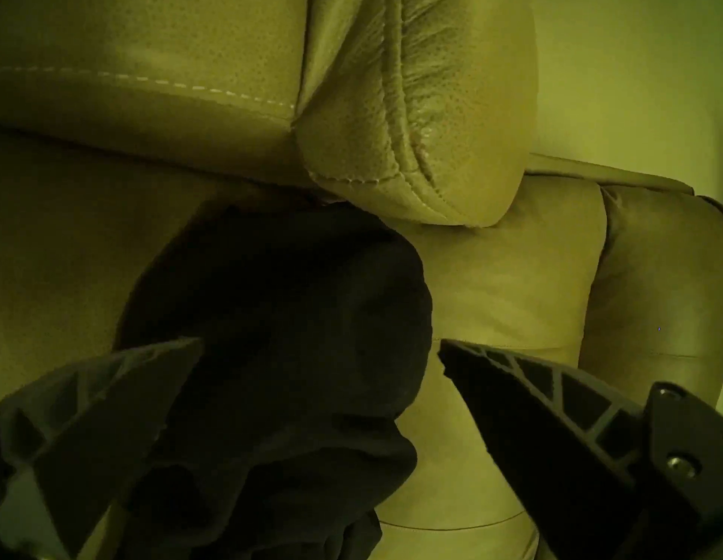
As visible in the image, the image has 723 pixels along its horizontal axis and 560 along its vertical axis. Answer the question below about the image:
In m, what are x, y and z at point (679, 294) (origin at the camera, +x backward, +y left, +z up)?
(-0.493, -0.466, -0.027)

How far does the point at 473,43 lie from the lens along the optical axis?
107mm

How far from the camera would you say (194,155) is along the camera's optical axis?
0.479ft

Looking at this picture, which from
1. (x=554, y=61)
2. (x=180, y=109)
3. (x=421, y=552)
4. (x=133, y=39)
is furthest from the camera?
(x=554, y=61)

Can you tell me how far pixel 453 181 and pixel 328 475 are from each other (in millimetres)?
129

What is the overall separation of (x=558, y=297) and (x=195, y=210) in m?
0.492

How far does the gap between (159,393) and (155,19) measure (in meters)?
0.097

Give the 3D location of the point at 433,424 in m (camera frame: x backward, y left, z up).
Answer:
(-0.508, -0.100, -0.197)

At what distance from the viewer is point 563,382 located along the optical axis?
0.081 m

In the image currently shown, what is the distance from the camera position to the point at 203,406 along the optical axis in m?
0.127

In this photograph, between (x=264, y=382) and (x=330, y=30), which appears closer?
(x=330, y=30)

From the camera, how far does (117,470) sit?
67 millimetres

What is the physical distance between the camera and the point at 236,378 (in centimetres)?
13.4

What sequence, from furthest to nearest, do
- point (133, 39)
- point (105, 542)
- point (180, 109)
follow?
point (105, 542)
point (180, 109)
point (133, 39)

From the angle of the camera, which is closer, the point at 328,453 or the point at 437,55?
the point at 437,55

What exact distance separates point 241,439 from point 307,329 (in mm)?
49

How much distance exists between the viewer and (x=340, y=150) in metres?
0.113

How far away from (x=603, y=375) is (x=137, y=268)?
0.650 metres

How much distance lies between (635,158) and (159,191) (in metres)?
1.174

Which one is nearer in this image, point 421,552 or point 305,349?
point 305,349

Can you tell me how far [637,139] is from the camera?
0.914 m

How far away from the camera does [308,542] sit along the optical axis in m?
0.148

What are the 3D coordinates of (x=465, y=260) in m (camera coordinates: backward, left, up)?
(-0.485, -0.137, 0.025)
